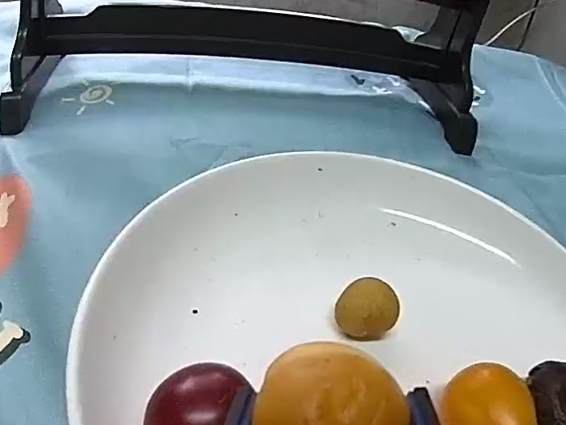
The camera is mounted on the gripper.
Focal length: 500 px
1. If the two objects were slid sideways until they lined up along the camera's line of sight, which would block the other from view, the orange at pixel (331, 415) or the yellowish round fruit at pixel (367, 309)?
the orange
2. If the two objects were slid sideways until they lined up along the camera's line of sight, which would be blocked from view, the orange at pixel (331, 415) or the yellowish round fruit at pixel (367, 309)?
the yellowish round fruit
